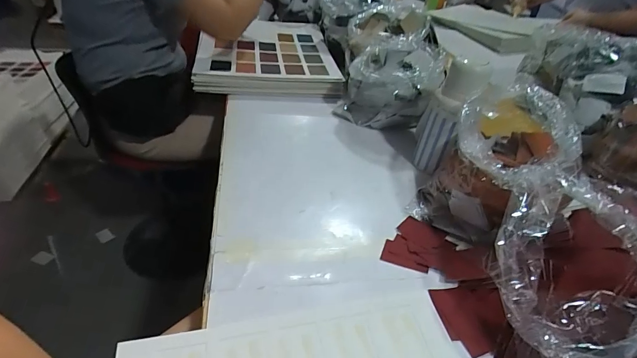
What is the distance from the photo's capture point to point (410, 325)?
16.24 inches

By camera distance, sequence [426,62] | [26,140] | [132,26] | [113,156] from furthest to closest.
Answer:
[26,140] > [113,156] > [132,26] > [426,62]

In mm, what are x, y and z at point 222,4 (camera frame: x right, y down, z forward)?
(-221, -403, 808)

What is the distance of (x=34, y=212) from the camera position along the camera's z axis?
154.7 centimetres

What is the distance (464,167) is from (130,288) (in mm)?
1282

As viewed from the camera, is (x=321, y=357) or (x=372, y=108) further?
(x=372, y=108)

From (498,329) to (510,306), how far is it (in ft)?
0.290

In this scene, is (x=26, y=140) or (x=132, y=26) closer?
(x=132, y=26)

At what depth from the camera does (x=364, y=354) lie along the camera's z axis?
0.381m

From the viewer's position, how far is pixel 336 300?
1.391ft

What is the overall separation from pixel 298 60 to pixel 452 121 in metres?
0.515

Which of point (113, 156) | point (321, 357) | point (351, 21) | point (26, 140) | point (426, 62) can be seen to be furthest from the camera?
point (26, 140)

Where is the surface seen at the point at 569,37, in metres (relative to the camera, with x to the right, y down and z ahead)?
(0.598, -0.337, 0.836)

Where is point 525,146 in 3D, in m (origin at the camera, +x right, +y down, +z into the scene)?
(0.335, -0.053, 0.568)

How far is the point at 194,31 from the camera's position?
924 mm

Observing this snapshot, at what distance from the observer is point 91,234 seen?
4.724 ft

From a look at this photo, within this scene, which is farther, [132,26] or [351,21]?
[351,21]

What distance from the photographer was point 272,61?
93.3 cm

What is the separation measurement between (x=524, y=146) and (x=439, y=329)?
336mm

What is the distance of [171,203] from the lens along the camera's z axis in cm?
141.9

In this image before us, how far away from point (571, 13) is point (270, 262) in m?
1.671

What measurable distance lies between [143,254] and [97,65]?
2.513 ft

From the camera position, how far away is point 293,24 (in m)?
1.232
